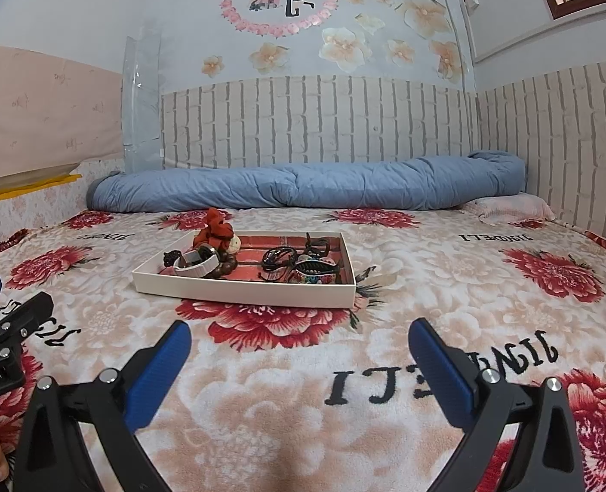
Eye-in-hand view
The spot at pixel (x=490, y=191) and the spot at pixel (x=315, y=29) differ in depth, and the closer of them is the spot at pixel (x=490, y=191).
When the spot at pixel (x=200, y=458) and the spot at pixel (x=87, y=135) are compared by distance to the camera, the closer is the spot at pixel (x=200, y=458).
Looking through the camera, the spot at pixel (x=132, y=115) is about 119.2 centimetres away.
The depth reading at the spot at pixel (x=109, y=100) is 99.6 centimetres.
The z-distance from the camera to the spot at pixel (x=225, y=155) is 131.3 centimetres.
